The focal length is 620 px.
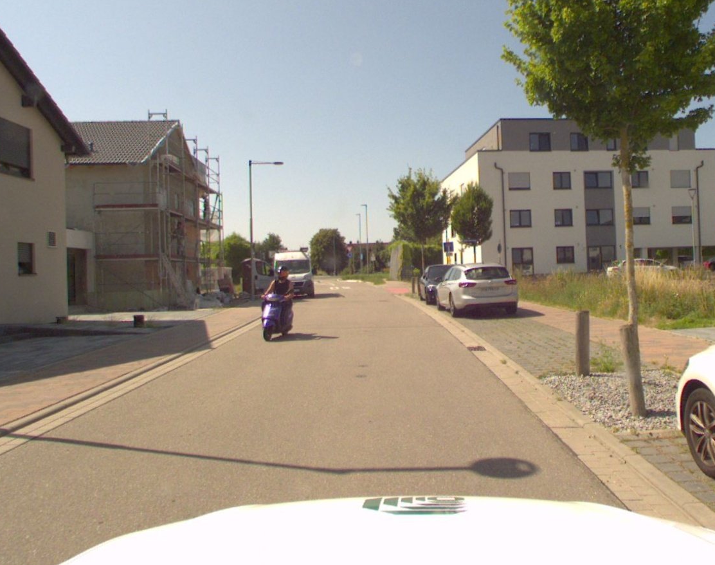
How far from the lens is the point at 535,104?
762cm

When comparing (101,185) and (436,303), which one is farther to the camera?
(101,185)

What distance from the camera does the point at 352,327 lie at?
15.6 metres

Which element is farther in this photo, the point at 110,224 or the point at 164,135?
the point at 164,135

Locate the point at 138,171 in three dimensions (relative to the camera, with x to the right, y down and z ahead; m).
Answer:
(-9.00, -4.61, 26.75)

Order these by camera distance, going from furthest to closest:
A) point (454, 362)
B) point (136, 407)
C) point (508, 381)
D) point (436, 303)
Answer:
1. point (436, 303)
2. point (454, 362)
3. point (508, 381)
4. point (136, 407)

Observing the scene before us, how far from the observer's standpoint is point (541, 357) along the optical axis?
9.74 m

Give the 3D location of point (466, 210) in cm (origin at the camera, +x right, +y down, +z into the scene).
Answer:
(672, -427, 3692)

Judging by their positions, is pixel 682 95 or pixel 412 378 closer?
pixel 682 95

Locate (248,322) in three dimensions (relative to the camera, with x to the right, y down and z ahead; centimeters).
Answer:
(-297, 108, 1796)

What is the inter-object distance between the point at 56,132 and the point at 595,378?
17.4 metres

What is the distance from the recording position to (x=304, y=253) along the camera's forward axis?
108 ft

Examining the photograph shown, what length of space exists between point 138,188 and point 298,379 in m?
20.5

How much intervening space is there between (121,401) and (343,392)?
2631 millimetres

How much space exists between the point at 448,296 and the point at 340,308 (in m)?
5.87

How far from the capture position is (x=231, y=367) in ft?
32.9

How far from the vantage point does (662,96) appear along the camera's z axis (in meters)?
6.33

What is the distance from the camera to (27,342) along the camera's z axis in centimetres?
1416

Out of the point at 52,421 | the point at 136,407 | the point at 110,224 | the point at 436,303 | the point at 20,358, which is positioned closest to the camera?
the point at 52,421

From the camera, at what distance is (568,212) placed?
46770 mm

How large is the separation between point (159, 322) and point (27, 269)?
380cm

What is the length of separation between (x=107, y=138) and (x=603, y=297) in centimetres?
2308

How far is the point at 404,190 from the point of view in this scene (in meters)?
30.3
